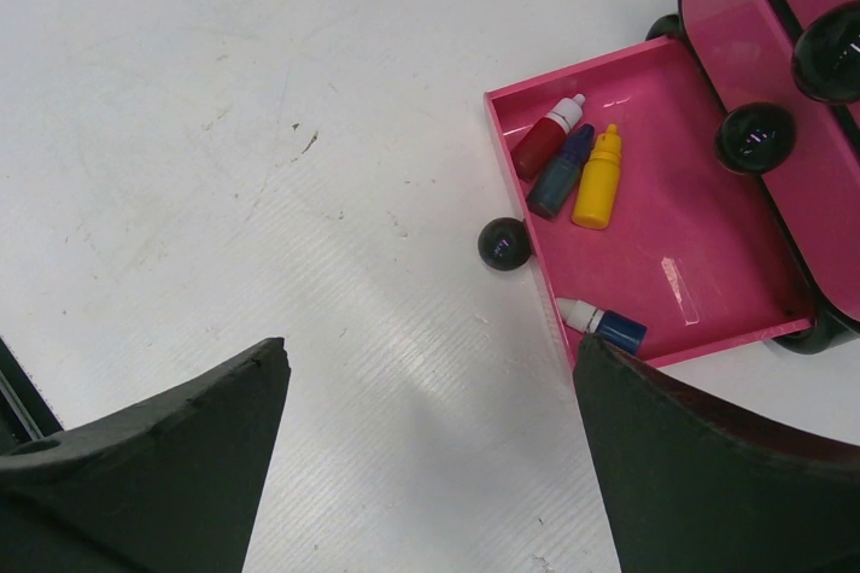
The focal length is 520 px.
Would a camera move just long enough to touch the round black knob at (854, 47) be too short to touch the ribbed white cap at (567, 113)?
yes
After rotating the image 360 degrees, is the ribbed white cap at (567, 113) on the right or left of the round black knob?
left
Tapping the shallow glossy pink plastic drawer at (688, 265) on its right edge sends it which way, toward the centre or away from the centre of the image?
toward the centre
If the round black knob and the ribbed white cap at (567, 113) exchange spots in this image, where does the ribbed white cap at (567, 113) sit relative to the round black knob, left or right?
right
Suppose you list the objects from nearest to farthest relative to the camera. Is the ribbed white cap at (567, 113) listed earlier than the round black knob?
no
